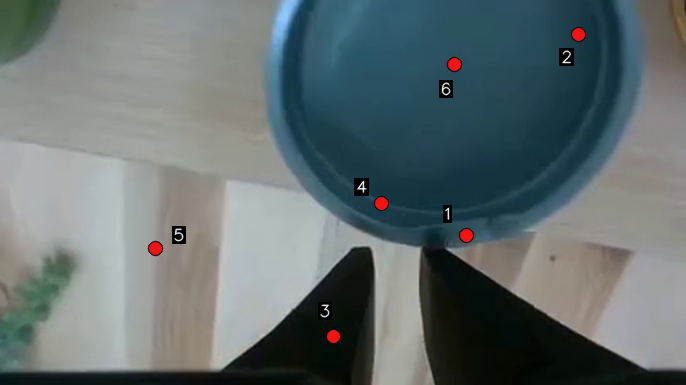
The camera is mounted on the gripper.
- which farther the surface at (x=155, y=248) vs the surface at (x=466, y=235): The surface at (x=155, y=248)
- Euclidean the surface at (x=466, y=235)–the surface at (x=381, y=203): 2 centimetres
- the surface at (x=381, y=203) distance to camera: 12 centimetres
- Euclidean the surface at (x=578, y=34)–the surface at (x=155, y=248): 19 centimetres
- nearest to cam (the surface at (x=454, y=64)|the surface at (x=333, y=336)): The surface at (x=333, y=336)
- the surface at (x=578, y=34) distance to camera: 11 centimetres
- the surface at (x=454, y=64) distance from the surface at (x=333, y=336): 7 centimetres
